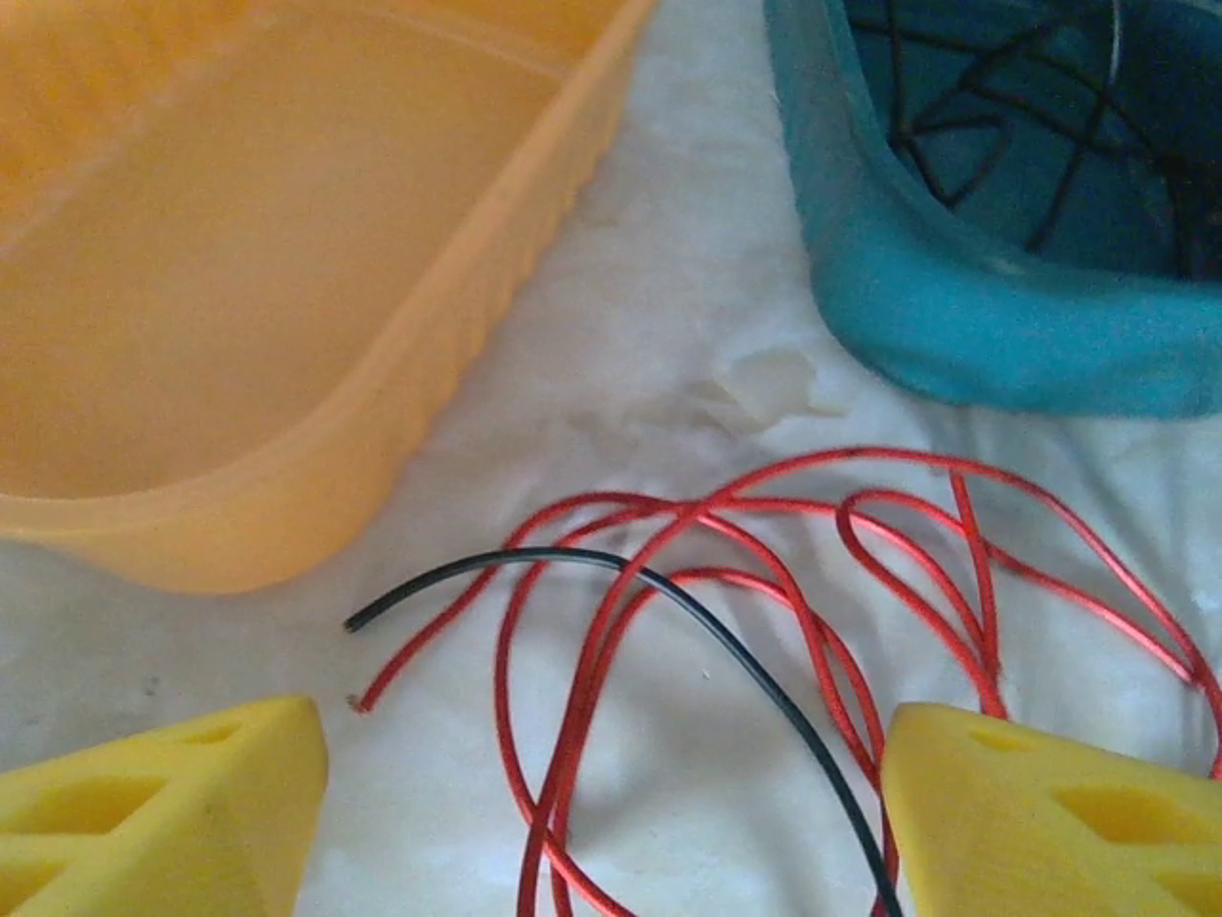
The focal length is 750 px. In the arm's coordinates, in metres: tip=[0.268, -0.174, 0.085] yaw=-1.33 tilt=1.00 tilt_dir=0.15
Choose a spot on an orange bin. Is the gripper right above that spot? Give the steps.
Orange bin: pixel (277, 209)
Where the gripper would land: (556, 805)
Gap right in the picture ≈ -0.090 m
Gap up in the picture ≈ 0.162 m
Picture right, in the arm's axes = (cos(yaw), sin(yaw)) = (cos(-1.33), sin(-1.33)) = (0.238, -0.971)
Picture up, in the arm's axes = (-sin(yaw), cos(yaw)) = (0.971, 0.238)
Move = gap right · picture right + gap up · picture up = -0.090 · (0.238, -0.971) + 0.162 · (0.971, 0.238) = (0.136, 0.126) m
New position = tip + move = (0.268, -0.174) + (0.136, 0.126) = (0.404, -0.048) m
Length of the move = √(0.136² + 0.126²) = 0.185 m
Lined up (within 0.02 m)? 0.185 ≥ 0.02, so no
